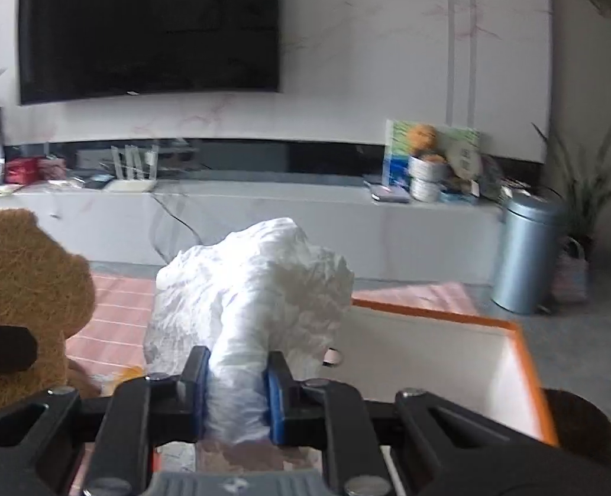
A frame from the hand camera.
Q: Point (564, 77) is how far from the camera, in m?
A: 1.64 m
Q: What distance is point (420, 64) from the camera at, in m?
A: 1.66 m
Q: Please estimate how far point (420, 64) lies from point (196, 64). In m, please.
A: 0.90 m
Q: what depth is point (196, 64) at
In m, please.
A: 1.60 m
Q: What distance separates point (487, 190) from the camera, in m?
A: 1.73 m
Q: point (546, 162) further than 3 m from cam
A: no
